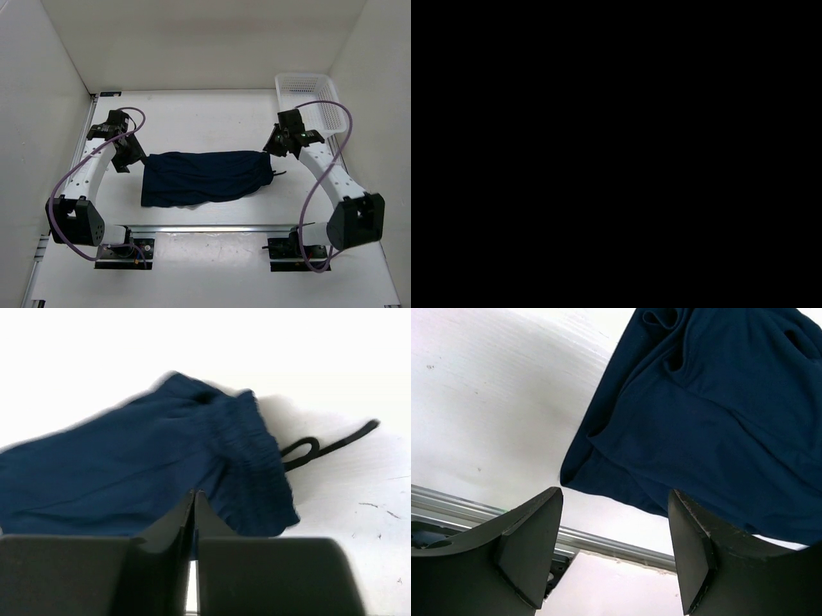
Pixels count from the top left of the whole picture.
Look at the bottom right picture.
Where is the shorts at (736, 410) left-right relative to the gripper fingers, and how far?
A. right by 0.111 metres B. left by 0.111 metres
A
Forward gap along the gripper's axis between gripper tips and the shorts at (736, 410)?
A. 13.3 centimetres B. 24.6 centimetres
A
